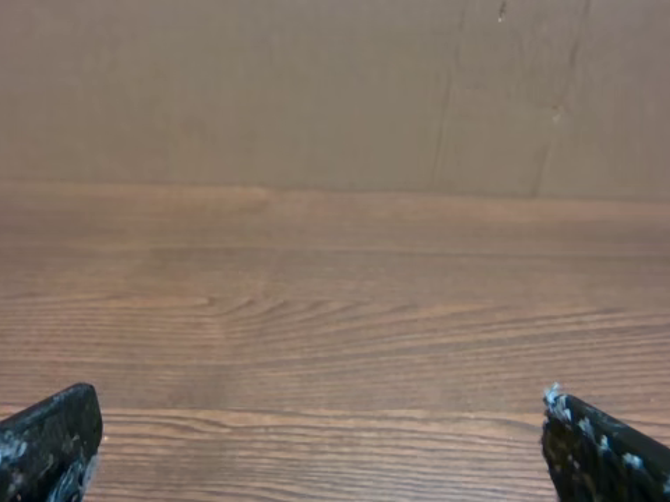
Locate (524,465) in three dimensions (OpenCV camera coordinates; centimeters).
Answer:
(11.5, 13.1, 27.5)

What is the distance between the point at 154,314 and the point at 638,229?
0.566m

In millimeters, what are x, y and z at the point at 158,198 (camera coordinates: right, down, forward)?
(-225, -67, 576)

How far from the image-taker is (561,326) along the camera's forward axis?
0.391m

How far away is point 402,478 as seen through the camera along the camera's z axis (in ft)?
0.864

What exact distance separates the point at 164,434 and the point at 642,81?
2.163 ft

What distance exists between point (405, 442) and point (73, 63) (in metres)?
0.562

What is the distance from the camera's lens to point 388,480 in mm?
263

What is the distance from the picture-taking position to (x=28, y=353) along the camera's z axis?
334mm

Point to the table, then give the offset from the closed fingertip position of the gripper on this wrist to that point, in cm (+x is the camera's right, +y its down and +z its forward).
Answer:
(328, 307), offset (-0.3, 1.6, 30.4)

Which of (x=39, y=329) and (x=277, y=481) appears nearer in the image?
(x=277, y=481)

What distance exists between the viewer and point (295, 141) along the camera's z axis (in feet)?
1.951

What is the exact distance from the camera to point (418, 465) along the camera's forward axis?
0.892 feet

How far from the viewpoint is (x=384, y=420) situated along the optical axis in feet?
0.980

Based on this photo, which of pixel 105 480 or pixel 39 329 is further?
pixel 39 329

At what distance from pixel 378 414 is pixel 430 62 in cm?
43.0

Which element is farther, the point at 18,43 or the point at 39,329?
the point at 18,43

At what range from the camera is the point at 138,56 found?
538mm
